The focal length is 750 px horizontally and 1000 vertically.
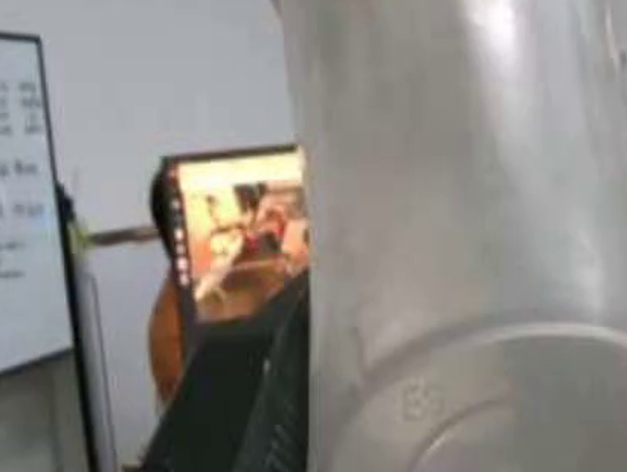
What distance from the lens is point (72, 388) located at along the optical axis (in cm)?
324.1

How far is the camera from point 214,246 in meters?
1.436

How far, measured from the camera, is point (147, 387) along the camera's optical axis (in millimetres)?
3211

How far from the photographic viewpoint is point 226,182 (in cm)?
142.5

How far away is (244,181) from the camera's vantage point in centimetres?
143.1

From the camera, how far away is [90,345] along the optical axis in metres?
3.040

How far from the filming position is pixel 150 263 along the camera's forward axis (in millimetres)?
3257

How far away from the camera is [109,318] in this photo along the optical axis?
307.5 cm

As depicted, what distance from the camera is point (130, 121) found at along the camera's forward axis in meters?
3.335

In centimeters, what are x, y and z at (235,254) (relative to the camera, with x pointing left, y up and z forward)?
(14.0, -2.7, 144.3)
